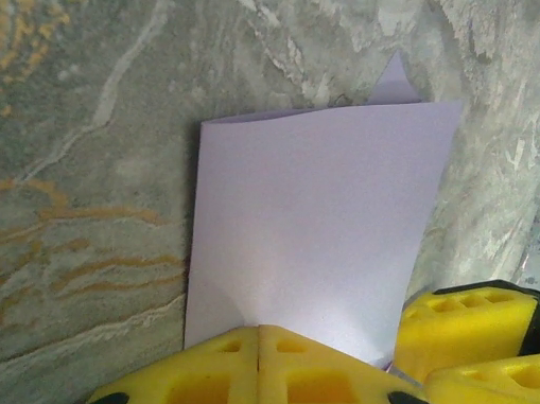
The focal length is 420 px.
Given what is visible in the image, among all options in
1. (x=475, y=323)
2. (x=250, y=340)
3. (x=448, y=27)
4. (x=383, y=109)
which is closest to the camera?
(x=250, y=340)

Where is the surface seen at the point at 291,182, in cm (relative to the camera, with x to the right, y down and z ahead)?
(0.4, -0.4, 8.3)

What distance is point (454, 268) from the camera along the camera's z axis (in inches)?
9.63

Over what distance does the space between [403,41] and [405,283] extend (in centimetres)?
8.5

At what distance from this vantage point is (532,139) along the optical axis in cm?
31.4

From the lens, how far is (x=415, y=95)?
125mm

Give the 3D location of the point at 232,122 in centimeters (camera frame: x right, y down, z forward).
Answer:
(-0.6, -1.3, 6.8)

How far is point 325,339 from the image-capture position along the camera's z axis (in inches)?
4.72

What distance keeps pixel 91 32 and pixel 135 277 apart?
3.5 centimetres

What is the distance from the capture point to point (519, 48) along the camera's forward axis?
0.666 ft

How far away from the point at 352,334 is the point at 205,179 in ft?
0.289

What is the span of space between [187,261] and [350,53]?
0.185 feet

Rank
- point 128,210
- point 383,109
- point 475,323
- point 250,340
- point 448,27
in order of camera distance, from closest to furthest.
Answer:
point 128,210 < point 250,340 < point 383,109 < point 448,27 < point 475,323

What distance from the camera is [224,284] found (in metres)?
0.079

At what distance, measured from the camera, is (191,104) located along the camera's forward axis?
0.061m

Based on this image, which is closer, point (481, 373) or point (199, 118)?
point (199, 118)

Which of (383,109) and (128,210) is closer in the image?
(128,210)

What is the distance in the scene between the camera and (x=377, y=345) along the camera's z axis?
152 mm

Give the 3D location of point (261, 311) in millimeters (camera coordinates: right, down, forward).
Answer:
(-2, 23, 90)

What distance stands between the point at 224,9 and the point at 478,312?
0.157 metres

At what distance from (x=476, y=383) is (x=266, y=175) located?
0.099m

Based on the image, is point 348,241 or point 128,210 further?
point 348,241

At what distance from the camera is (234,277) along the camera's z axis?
0.263 feet
